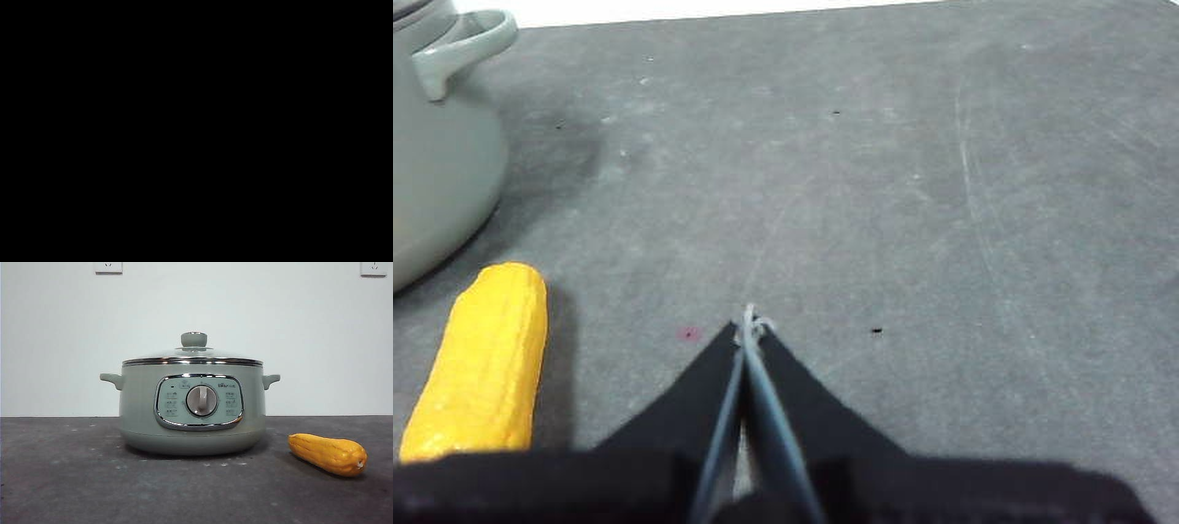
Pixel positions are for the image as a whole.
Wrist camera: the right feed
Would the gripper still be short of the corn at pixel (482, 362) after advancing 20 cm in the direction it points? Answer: No
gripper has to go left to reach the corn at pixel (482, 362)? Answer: Yes
